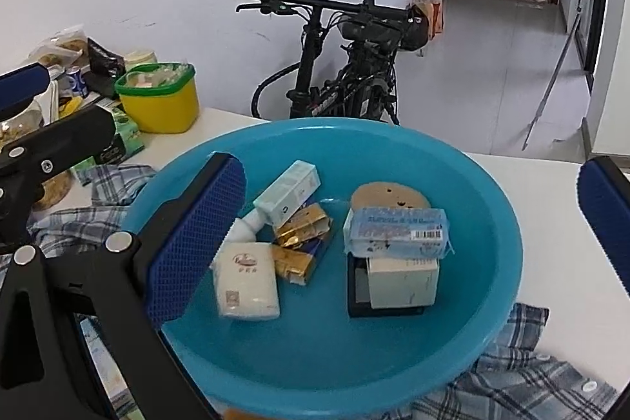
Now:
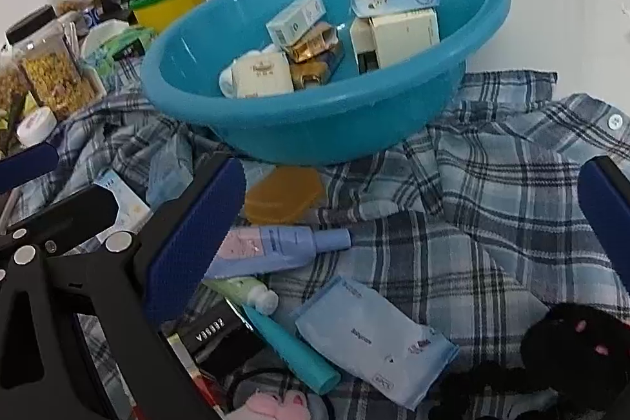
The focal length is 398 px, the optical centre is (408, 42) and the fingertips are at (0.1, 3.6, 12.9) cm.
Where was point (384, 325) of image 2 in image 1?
out of view
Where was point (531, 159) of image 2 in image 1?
out of view
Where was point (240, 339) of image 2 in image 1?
out of view
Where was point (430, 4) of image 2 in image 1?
[435, 257]
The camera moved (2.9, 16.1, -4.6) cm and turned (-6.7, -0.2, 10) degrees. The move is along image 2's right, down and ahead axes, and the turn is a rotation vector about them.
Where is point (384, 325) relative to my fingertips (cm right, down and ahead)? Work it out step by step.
Match in image 1: out of view, so can't triangulate
Depth by eye ≈ 16.0 cm
Right of the camera ≈ -1.2 cm
Down from the camera ≈ 14.0 cm
Offset = (right, down, depth) − fingertips = (-1.2, 14.0, 16.0) − (0.1, 3.6, 12.9) = (-1.3, 10.4, 3.1) cm
Is that point where the fingertips would close? no
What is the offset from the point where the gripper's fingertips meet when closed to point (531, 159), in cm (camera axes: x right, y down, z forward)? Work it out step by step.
Match in image 1: out of view, so can't triangulate
Depth by eye ≈ 26.1 cm
Right of the camera ≈ 8.6 cm
Down from the camera ≈ 8.2 cm
Offset = (right, down, depth) − fingertips = (8.6, 8.2, 26.1) − (0.1, 3.6, 12.9) = (8.5, 4.6, 13.2) cm
Is that point where the fingertips would close? no
